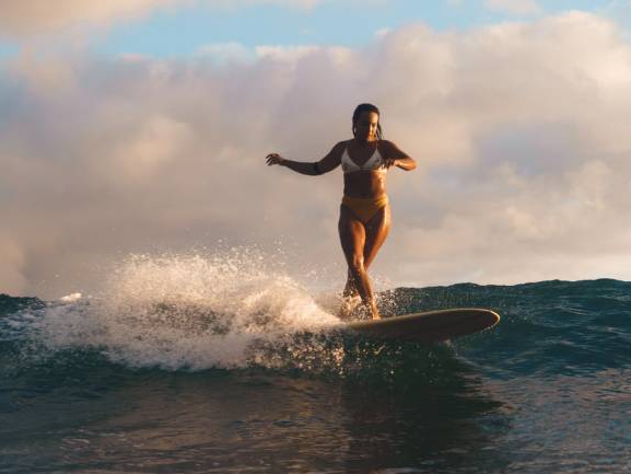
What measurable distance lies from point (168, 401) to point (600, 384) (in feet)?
15.5

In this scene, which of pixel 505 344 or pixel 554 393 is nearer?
pixel 554 393

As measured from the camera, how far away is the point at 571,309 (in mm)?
11702

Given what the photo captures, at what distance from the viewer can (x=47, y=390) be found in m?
7.43

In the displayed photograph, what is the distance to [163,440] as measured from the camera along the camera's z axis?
541 cm

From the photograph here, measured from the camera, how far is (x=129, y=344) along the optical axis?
8702mm

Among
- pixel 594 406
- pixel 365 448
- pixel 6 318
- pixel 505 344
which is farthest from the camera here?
pixel 6 318

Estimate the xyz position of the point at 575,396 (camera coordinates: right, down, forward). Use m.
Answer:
(2.68, 1.65, 6.89)

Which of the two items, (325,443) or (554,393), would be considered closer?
(325,443)

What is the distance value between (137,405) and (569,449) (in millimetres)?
4011

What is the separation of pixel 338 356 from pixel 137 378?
2.32 meters

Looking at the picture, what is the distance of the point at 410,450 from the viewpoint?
501 centimetres

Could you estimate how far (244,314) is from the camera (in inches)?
341

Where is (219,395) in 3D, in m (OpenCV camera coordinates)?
(-0.99, 1.63, 6.89)

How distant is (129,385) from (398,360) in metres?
3.03

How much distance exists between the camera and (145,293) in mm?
9953

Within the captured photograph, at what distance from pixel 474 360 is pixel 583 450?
11.8ft

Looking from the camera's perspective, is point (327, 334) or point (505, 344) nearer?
point (327, 334)

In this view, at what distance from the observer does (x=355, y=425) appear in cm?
577

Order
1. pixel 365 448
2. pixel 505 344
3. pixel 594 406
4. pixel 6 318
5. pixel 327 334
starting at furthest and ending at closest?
pixel 6 318 → pixel 505 344 → pixel 327 334 → pixel 594 406 → pixel 365 448

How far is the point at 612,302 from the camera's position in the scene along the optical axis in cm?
1223

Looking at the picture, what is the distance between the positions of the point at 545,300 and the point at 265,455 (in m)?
9.32

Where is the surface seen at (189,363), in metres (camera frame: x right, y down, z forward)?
(-1.50, 1.51, 8.01)
